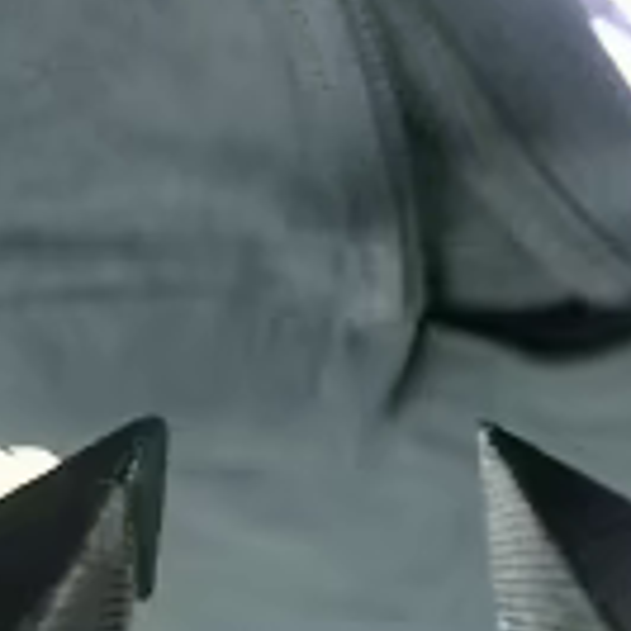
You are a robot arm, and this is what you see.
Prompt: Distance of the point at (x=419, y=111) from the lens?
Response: 19.4 cm.

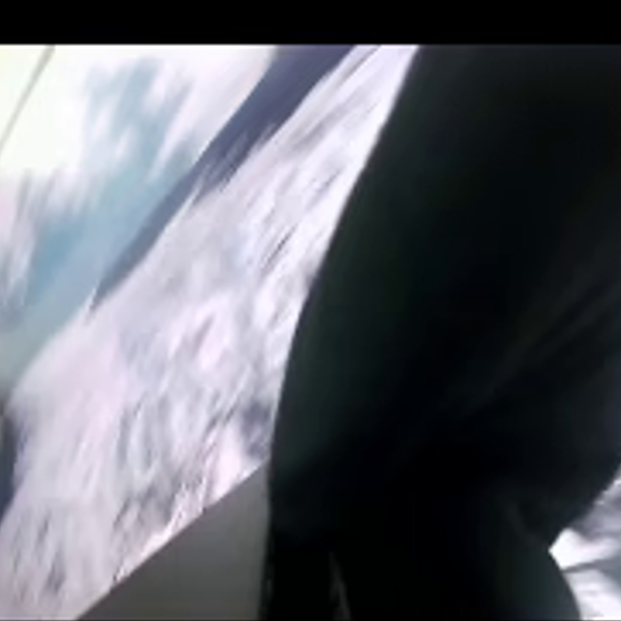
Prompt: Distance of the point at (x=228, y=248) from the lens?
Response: 65.8 cm.

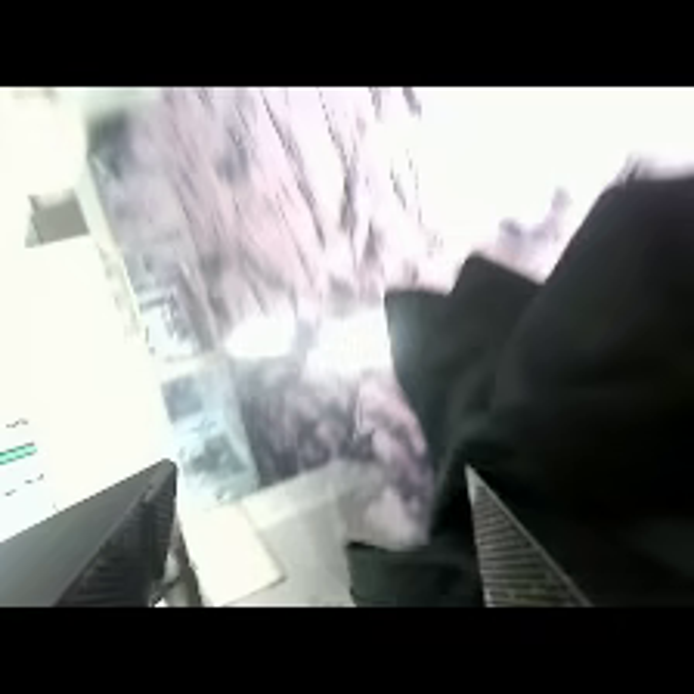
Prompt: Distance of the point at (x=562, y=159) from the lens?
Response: 21.0 cm.

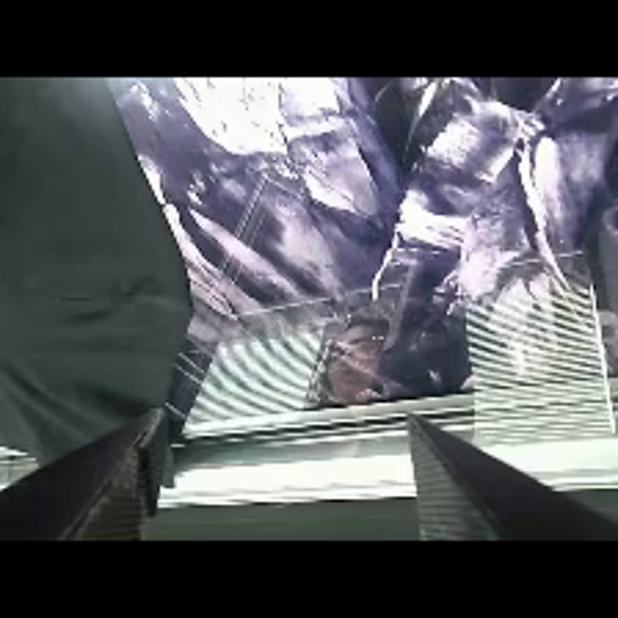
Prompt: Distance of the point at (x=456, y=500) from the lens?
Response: 13.0 cm.

